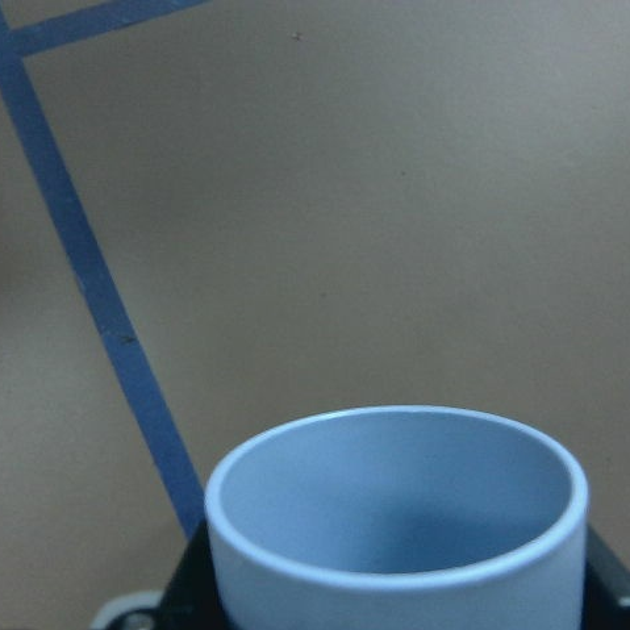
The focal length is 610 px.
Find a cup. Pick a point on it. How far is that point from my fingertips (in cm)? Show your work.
Where the fingertips would meet: pixel (387, 537), depth ≈ 16.0 cm
Cup: pixel (384, 518), depth ≈ 15.7 cm
Ahead = object depth - fingertip depth = 15.7 - 16.0 = -0.3 cm
Right of the fingertips ≈ -0.1 cm
Down from the fingertips ≈ -0.6 cm
Total distance = √(ahead² + right² + down²) = √((-0.3)² + (-0.1)² + (-0.6)²) = 0.7 cm
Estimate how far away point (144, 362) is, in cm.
18.9
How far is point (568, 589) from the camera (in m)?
0.11
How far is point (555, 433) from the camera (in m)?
0.21
